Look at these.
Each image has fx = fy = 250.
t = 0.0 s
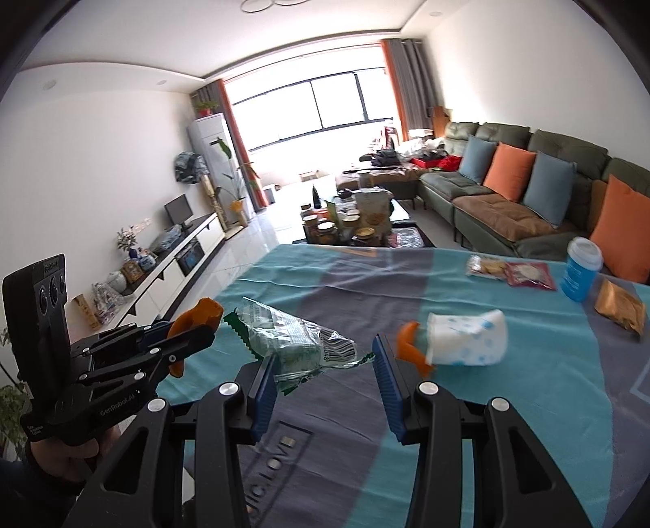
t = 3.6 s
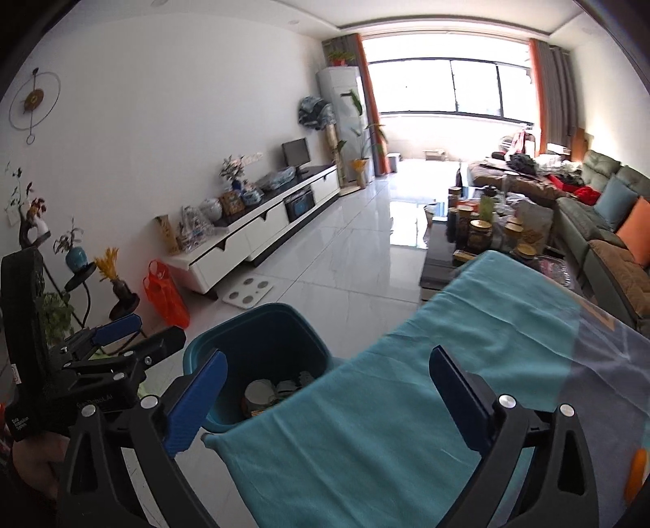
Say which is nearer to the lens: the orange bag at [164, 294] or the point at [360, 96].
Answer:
orange bag at [164, 294]
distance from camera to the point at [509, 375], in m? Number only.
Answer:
0.18
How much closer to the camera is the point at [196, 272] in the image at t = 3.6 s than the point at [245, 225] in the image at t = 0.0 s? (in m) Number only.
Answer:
1.92
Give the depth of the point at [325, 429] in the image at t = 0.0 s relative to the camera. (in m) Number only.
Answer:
0.20
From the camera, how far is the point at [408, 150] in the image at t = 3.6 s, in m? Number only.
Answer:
4.24
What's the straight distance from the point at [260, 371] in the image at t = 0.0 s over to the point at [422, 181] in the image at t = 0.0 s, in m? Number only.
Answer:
2.37
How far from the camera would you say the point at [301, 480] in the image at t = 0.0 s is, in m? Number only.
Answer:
0.16
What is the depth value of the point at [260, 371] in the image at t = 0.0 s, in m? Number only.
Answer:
0.09
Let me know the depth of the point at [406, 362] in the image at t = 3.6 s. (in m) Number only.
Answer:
0.22
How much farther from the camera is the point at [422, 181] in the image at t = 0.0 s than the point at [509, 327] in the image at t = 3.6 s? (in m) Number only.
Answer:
1.84
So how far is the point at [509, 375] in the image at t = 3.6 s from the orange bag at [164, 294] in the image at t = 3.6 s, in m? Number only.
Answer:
1.61
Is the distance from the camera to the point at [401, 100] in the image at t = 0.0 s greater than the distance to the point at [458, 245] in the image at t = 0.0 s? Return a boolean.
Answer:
True
